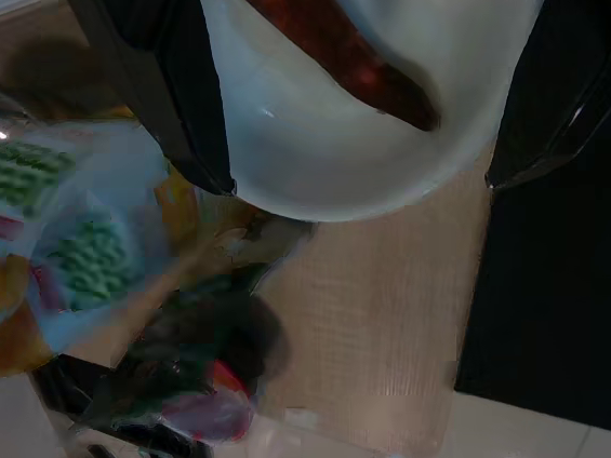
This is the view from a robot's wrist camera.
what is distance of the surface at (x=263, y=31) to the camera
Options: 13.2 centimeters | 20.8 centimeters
20.8 centimeters
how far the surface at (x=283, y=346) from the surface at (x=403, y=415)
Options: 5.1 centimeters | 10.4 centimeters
10.4 centimeters
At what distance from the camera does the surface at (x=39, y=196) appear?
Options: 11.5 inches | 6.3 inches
6.3 inches
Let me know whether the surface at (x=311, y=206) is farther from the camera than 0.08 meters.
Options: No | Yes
Yes
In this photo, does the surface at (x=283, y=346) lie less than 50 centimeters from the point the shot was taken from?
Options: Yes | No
Yes
